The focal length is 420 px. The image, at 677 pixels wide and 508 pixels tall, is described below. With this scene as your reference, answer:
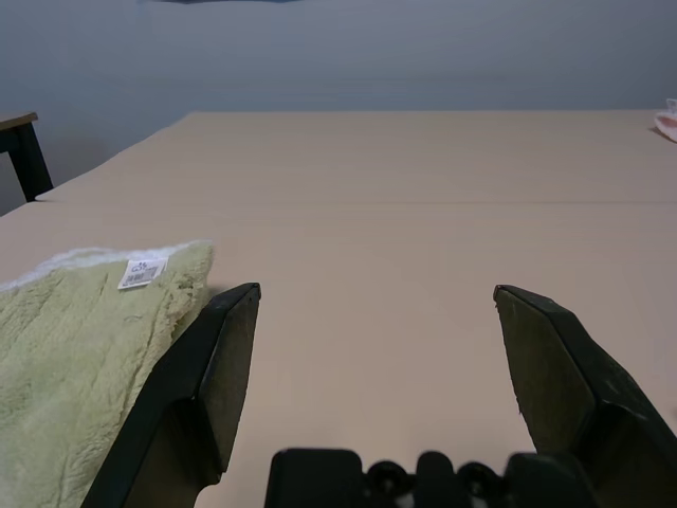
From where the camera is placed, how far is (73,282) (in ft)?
0.712

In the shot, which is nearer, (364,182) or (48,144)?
(364,182)

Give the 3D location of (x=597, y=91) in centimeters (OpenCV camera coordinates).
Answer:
(74.1, -48.2, 117.5)

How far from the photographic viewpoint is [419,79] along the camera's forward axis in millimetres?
1175

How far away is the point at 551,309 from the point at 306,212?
12.58 inches

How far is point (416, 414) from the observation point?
7.47 inches

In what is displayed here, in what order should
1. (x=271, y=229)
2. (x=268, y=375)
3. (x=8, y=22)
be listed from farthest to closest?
(x=8, y=22) > (x=271, y=229) > (x=268, y=375)

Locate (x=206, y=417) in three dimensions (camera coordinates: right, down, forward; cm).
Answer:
(-2.4, 2.9, 7.5)

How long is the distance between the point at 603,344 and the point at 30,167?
3.923 feet

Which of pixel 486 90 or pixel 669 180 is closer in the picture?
pixel 669 180

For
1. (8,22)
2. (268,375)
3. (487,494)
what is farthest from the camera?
(8,22)

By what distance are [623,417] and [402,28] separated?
1.224m

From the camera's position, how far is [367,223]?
0.375m

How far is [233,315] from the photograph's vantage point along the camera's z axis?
9.6 cm

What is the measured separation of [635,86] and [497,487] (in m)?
1.471

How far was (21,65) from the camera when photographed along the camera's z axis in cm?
118.4

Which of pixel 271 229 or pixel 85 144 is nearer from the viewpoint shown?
pixel 271 229

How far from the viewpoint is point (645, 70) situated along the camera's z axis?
3.741 ft

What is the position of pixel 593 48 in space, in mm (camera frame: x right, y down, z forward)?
(693, -574, 1110)

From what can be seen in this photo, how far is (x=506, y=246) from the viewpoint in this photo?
33.6 cm

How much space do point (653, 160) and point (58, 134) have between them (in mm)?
1523

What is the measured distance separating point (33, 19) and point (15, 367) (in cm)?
138.7

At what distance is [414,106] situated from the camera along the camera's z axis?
1.215 metres
